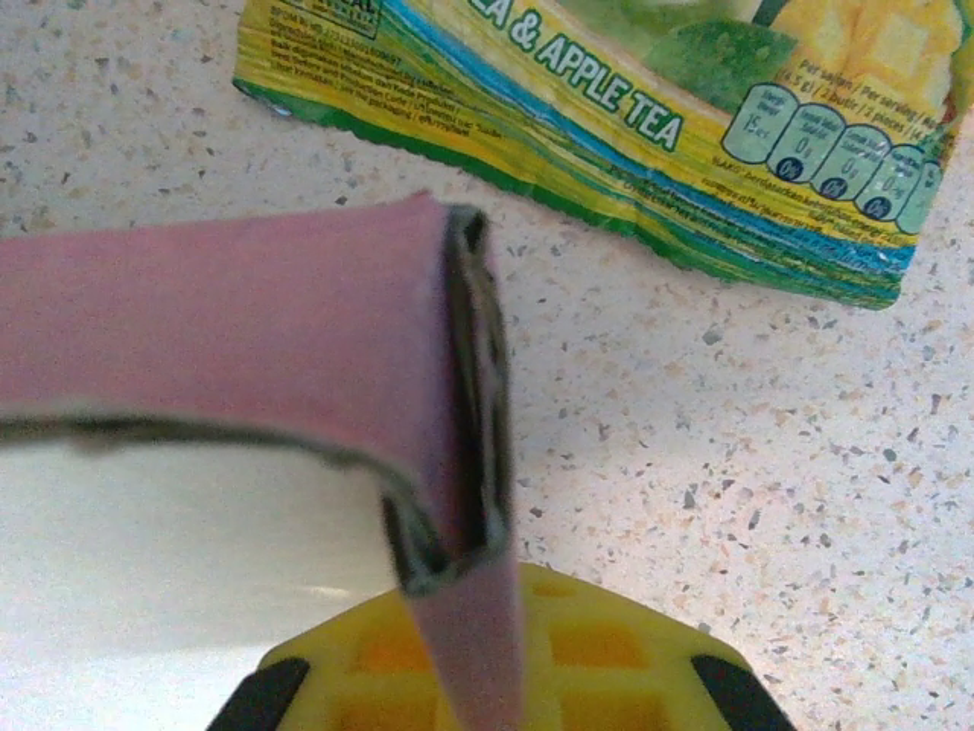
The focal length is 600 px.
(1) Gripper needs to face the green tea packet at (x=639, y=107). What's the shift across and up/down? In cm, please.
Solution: 2.5 cm to the right, 6.8 cm up.
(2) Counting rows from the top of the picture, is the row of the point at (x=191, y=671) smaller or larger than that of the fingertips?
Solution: Larger.
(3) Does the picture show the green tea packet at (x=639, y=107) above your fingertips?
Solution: Yes.
